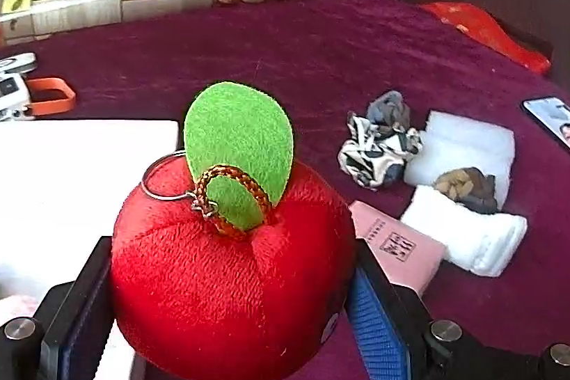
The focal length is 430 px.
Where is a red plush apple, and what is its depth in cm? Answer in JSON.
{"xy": [230, 281], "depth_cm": 8.7}
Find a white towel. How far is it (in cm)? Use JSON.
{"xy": [466, 232], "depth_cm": 22.7}
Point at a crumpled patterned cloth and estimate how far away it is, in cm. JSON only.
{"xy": [379, 142], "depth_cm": 32.1}
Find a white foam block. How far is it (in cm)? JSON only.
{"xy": [466, 149], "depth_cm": 32.1}
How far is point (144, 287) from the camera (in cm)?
8.9
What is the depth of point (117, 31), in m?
0.64
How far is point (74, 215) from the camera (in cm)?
30.8
